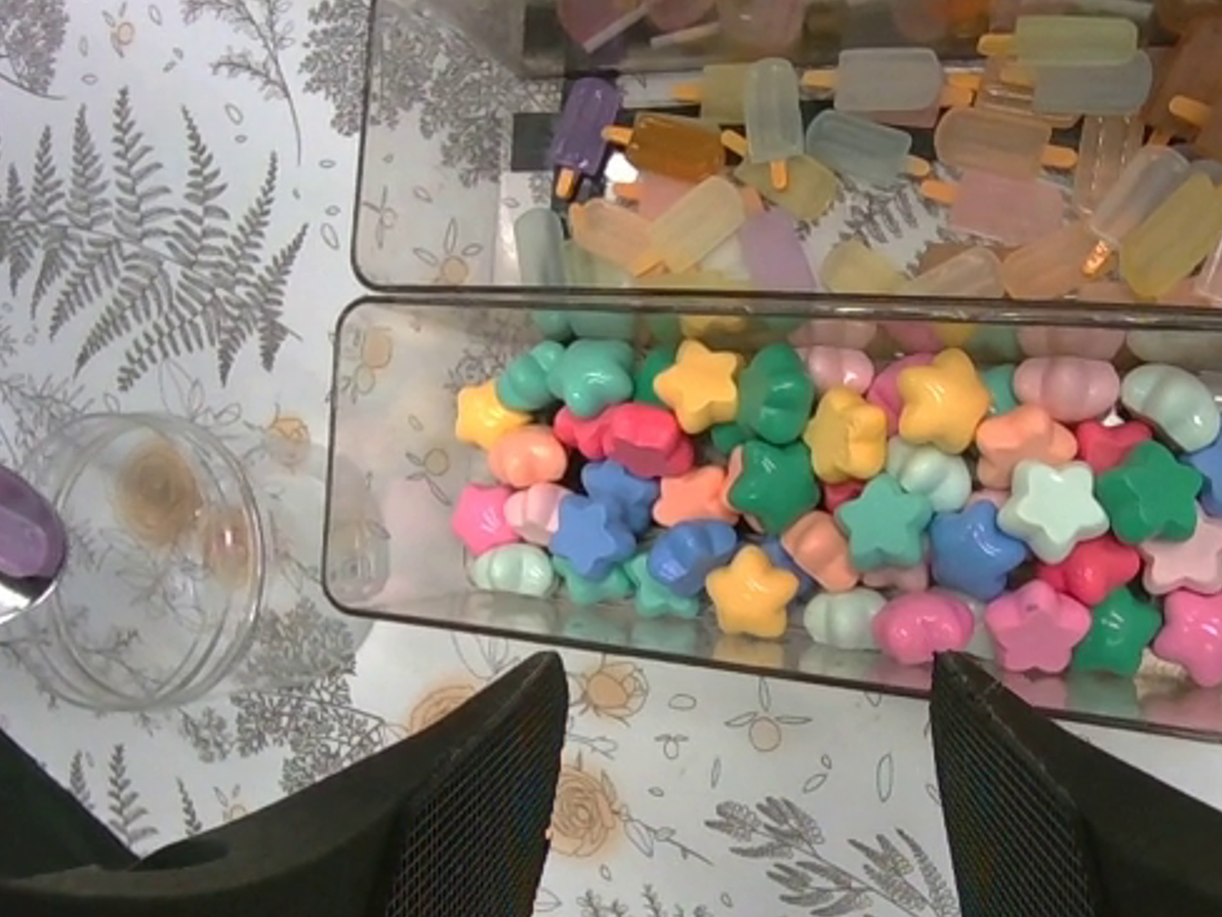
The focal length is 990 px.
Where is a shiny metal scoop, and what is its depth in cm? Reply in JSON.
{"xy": [11, 537], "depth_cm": 24.7}
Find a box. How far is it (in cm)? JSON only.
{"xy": [406, 354], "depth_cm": 26.4}
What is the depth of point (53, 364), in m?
0.351
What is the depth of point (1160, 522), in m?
0.214
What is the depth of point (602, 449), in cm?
26.8
